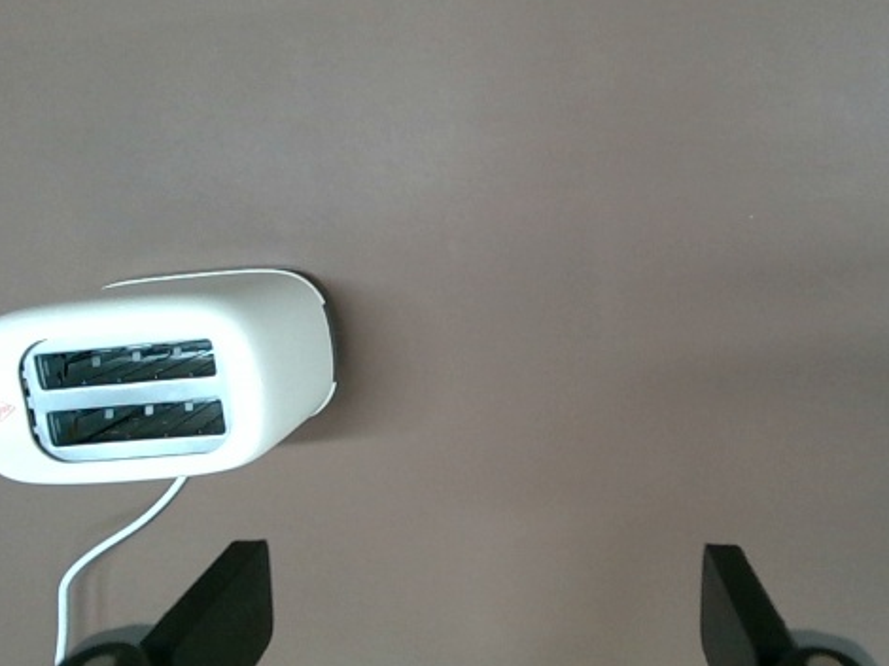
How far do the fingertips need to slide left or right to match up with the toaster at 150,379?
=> Left: 26cm.
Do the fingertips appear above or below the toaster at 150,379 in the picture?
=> Below.
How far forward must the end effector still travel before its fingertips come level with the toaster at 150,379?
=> Roughly 36cm.
